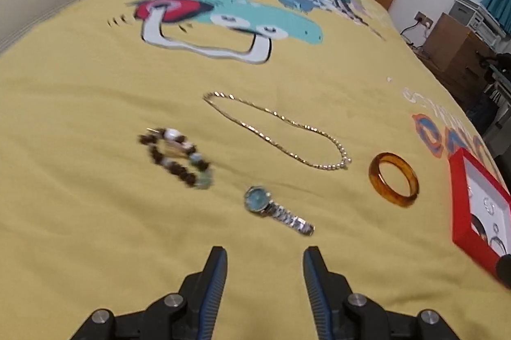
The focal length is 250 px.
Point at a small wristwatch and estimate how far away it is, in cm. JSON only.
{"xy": [259, 202], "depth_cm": 22.5}
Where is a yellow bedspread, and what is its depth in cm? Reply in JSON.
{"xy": [61, 221], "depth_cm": 16.2}
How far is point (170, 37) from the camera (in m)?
0.351
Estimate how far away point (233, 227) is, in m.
0.209
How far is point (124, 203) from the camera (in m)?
0.189
